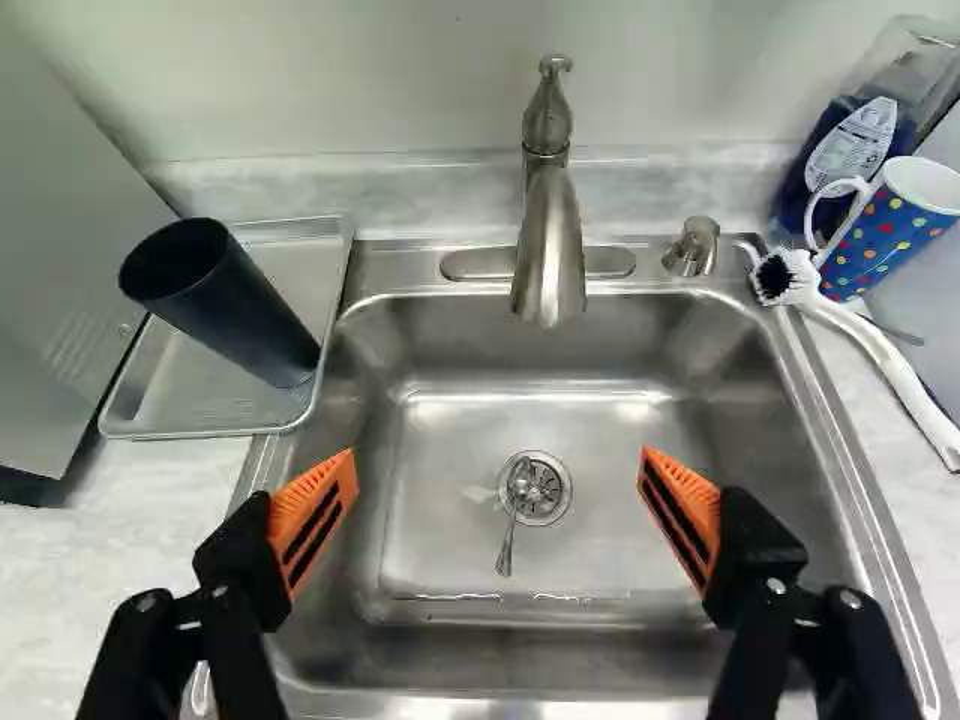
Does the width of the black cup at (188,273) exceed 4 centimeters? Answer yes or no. yes
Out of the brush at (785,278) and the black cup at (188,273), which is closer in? the black cup
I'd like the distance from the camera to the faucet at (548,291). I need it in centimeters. about 22.6 centimeters
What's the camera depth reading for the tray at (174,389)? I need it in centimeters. about 41.2 centimeters
